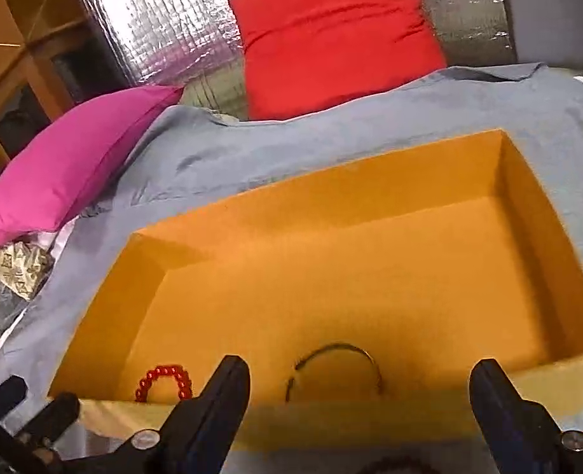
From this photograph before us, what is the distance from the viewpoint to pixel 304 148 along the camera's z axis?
1.711ft

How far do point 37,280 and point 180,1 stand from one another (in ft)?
2.382

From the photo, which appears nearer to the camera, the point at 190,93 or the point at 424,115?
the point at 424,115

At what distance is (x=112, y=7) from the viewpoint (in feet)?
2.822

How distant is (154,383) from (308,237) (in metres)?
0.185

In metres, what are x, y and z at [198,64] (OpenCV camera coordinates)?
(-0.261, -0.457, 0.956)

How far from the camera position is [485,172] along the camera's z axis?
27.9 centimetres

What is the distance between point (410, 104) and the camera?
50.8cm

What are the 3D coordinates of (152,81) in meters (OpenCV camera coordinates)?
(-0.406, -0.437, 0.997)

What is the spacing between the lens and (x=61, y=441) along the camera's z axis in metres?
0.297

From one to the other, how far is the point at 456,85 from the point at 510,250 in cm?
36.7

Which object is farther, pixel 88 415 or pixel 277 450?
pixel 88 415

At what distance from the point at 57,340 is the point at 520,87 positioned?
0.702 metres

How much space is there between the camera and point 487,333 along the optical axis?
203 millimetres

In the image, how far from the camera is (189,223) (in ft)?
1.216

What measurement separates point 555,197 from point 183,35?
0.955m

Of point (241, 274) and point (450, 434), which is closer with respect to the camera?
point (450, 434)

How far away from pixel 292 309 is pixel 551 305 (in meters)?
0.183

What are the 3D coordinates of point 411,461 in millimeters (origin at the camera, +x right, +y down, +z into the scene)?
(57, 115, 168)

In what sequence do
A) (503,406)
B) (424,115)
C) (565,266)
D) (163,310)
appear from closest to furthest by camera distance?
(503,406) → (565,266) → (163,310) → (424,115)

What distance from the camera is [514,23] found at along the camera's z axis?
719 millimetres

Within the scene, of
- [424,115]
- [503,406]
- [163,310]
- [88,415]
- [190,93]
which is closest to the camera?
[503,406]

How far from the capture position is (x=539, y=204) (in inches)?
7.80
